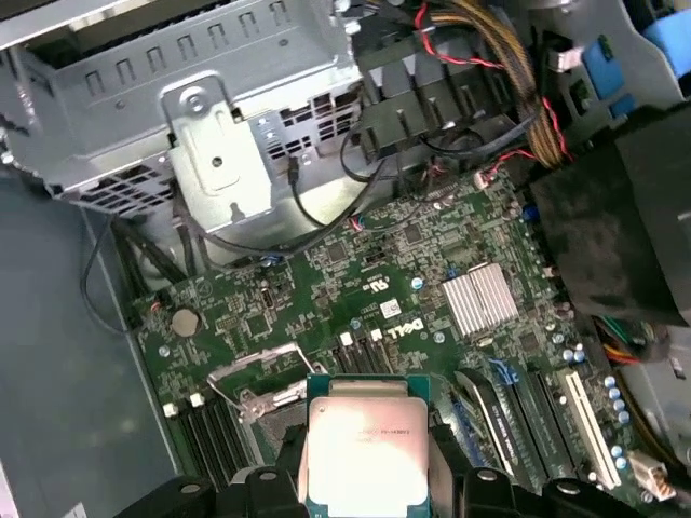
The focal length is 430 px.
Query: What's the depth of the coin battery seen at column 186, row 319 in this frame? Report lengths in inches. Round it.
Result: 12 in
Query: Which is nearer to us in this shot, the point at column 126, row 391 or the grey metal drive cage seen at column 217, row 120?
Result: the grey metal drive cage seen at column 217, row 120
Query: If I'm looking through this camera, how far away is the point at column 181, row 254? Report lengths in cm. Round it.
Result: 34 cm
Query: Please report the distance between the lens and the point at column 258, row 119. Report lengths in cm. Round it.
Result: 25 cm
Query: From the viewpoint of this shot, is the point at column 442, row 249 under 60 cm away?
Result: yes
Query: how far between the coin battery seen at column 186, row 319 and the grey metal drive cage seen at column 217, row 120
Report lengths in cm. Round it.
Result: 15 cm
